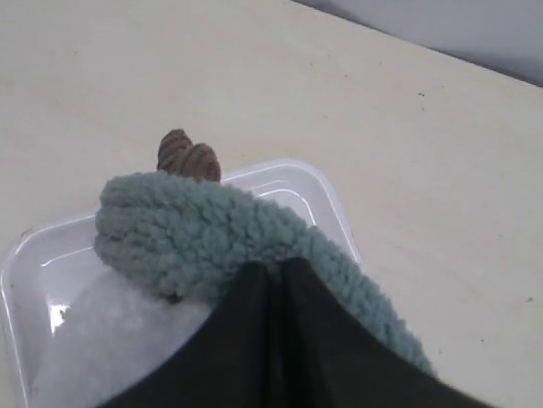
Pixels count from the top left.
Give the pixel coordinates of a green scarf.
(x=207, y=233)
